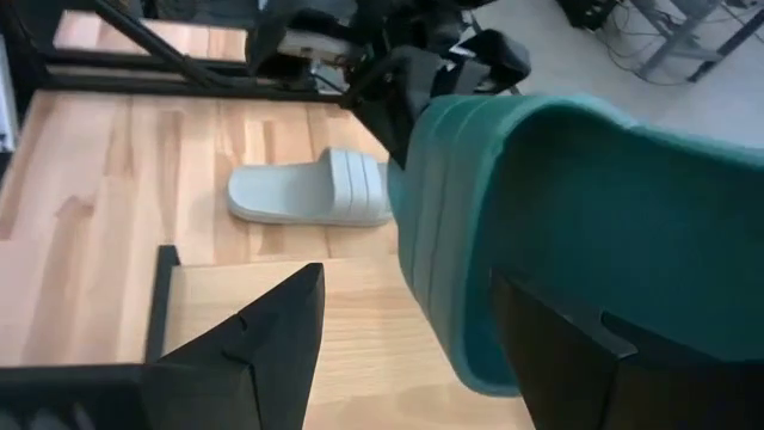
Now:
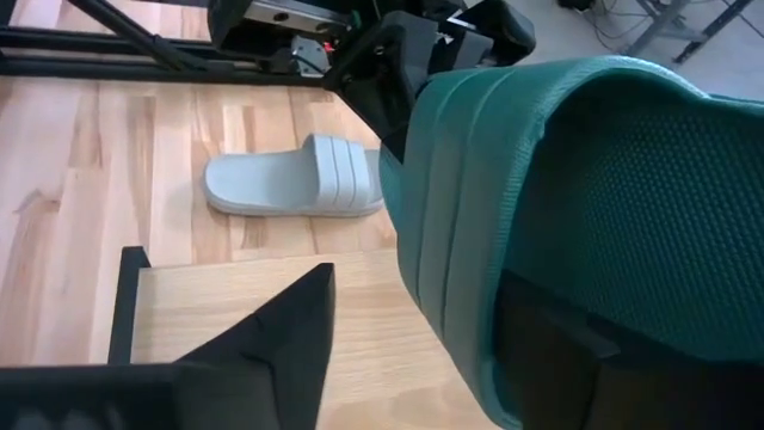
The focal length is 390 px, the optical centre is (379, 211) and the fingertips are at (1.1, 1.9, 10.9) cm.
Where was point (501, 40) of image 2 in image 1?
[498, 66]
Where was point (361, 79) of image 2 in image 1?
[372, 100]
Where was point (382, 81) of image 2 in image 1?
[391, 102]
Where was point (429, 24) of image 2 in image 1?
[431, 56]
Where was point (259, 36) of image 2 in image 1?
[289, 68]
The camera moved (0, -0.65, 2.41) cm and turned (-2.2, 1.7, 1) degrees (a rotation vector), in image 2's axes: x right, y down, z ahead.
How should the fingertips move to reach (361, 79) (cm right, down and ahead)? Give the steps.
Same point in image 1: (372, 100)
Lens distortion: small
Corrected for the turn = (372, 100) rotated by (2.2, -1.7, -1) degrees = (358, 84)
Shift in y = 84 - 79 = 5 px, too small to triangulate
Depth: about 19.4 cm
Right of the camera = (x - centre x) * depth / focal length = (361 - 379) * 19.4 / 390 = -0.9 cm
Down from the camera = (y - centre y) * depth / focal length = (79 - 211) * 19.4 / 390 = -6.6 cm
From the fingertips = (right, down, depth) - fingertips = (-0.9, -6.6, 19.4) - (1.1, 1.9, 10.9) = (-2.0, -8.5, 8.5) cm
If I closed now, would that point be between the fingertips? no
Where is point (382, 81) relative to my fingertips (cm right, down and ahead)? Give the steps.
Same point in image 1: (391, 102)
Lens distortion: small
Corrected for the turn = (391, 102) rotated by (2.2, -1.7, -1) degrees = (377, 86)
Shift in x = 377 - 382 = -5 px, too small to triangulate
Depth: about 18.6 cm
Right of the camera = (x - centre x) * depth / focal length = (382 - 379) * 18.6 / 390 = 0.1 cm
Down from the camera = (y - centre y) * depth / focal length = (81 - 211) * 18.6 / 390 = -6.2 cm
From the fingertips = (right, down, depth) - fingertips = (0.1, -6.2, 18.6) - (1.1, 1.9, 10.9) = (-1.0, -8.1, 7.7) cm
If I closed now, would that point be between the fingertips? no
